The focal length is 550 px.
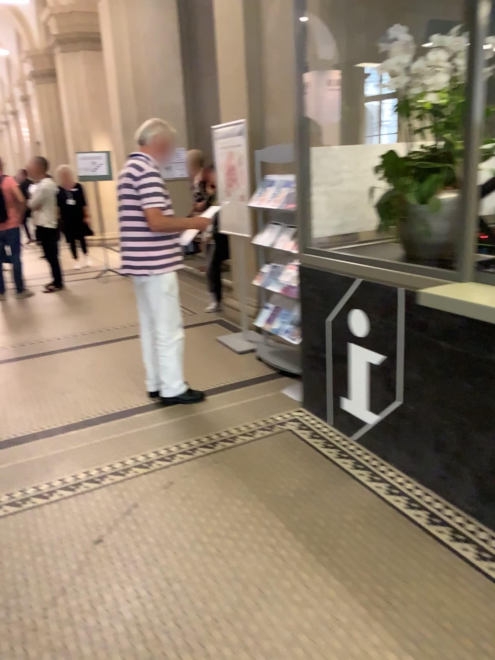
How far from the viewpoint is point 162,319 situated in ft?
11.6

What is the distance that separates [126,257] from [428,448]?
2.03 m

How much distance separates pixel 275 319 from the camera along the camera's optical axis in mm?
4176

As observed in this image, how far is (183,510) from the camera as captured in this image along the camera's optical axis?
8.18 feet

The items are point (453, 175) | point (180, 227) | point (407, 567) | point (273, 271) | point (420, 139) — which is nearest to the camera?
point (407, 567)

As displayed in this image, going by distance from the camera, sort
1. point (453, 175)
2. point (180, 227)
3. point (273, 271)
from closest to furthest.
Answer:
point (453, 175)
point (180, 227)
point (273, 271)

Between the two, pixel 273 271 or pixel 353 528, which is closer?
pixel 353 528

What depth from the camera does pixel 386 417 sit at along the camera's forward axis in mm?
2736

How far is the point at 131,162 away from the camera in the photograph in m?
3.24

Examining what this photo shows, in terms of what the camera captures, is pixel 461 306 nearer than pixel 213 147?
Yes

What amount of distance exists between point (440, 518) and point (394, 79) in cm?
198

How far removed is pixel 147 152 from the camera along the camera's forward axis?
3281mm

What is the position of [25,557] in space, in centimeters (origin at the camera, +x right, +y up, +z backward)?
(-91, -94, -225)

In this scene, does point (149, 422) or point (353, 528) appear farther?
point (149, 422)

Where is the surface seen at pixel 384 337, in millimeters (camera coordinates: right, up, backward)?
(658, -47, -2660)

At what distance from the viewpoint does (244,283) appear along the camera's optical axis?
14.7 feet

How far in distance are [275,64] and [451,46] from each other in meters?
2.45

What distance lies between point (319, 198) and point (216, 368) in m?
1.64

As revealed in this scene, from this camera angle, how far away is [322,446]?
2973 millimetres

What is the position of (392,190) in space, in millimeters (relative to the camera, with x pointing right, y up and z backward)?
(725, 694, -2771)

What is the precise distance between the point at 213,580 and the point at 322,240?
1950 millimetres

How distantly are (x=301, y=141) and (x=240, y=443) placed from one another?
1685 millimetres

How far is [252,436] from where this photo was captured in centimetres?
315
